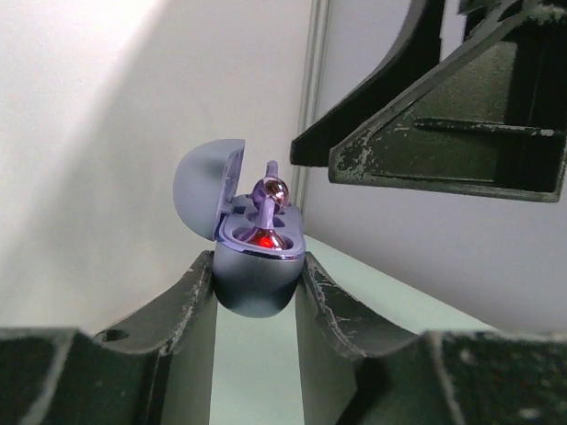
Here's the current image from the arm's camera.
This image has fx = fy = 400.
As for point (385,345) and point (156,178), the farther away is point (156,178).
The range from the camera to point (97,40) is 47.7 centimetres.
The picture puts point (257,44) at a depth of 69.7 centimetres.
